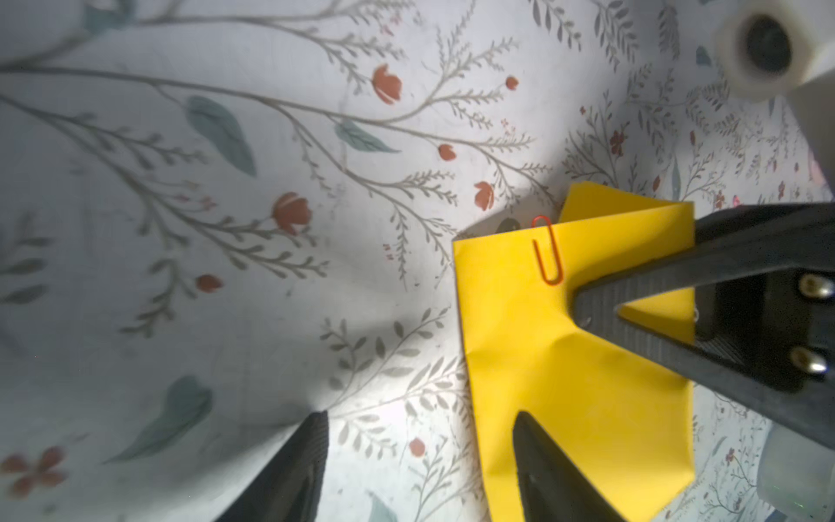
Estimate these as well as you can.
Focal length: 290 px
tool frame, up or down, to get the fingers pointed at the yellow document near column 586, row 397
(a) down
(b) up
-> a
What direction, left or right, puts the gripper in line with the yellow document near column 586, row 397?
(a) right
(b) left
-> a
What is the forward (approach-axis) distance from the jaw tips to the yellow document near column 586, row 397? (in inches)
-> 1 in
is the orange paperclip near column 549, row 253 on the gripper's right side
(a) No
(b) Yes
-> b
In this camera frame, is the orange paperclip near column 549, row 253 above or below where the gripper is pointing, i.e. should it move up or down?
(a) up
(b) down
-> a
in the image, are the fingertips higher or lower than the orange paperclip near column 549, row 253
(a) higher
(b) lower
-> b
